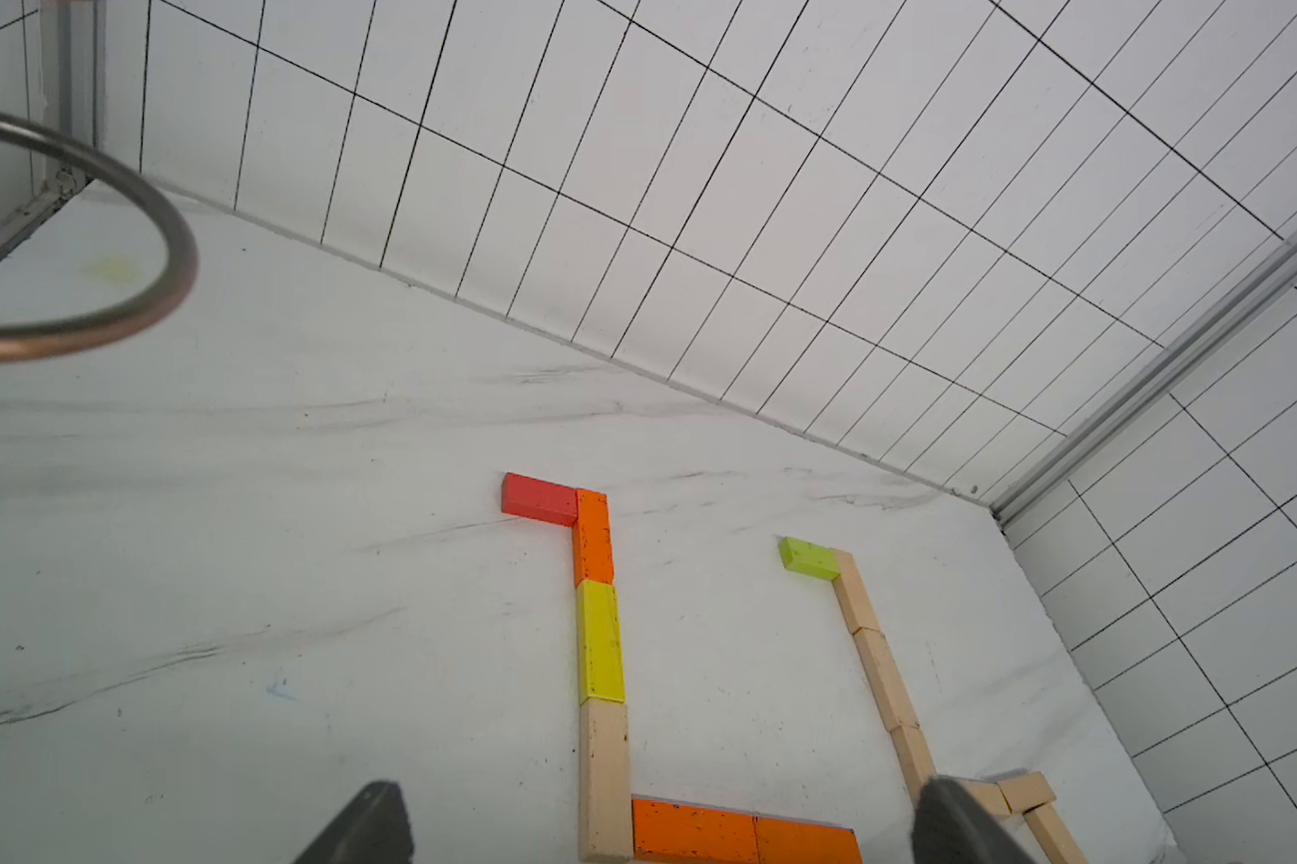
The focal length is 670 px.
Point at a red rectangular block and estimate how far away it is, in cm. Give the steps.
Pixel: (529, 498)
Edge pixels: (501, 491), (578, 508)
Size in the image = sqrt((578 - 501)^2 + (508 - 491)^2) = 79 px
Real size: about 6.3 cm
Distance = focal length * real size / size in the image = 670 * 6.3 / 79 = 53.4 cm
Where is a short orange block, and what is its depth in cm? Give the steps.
Pixel: (596, 528)
Edge pixels: (590, 491), (595, 581)
Size in the image = sqrt((595 - 590)^2 + (581 - 491)^2) = 90 px
Real size: about 7.5 cm
Distance = focal length * real size / size in the image = 670 * 7.5 / 90 = 55.8 cm
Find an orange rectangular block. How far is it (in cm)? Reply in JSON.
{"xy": [688, 835], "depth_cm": 42.2}
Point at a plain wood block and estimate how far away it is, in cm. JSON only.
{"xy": [1062, 843], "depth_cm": 58.0}
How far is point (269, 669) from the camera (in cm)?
37.4
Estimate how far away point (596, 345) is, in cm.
76.9
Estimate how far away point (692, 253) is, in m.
0.708
